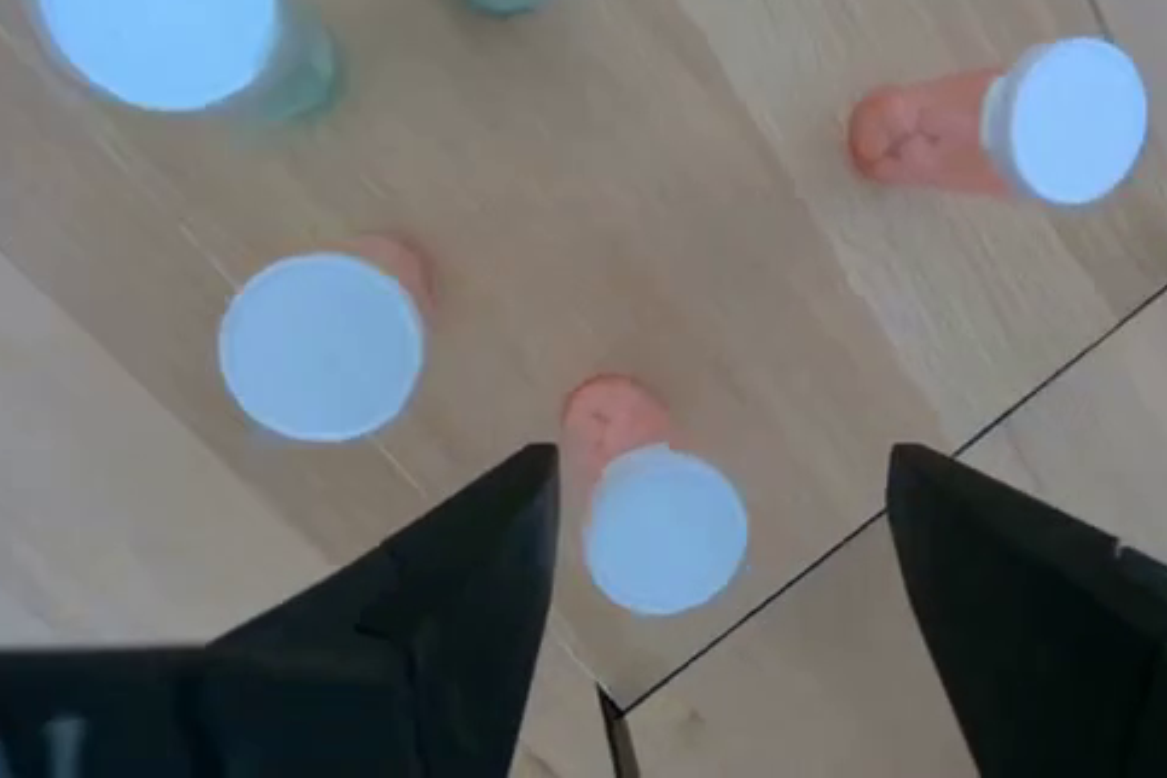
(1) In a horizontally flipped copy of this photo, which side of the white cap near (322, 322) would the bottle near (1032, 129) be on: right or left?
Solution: left
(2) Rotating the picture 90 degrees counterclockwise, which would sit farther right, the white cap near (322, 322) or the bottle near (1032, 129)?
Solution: the white cap
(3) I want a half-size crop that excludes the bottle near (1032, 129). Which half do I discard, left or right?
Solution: right
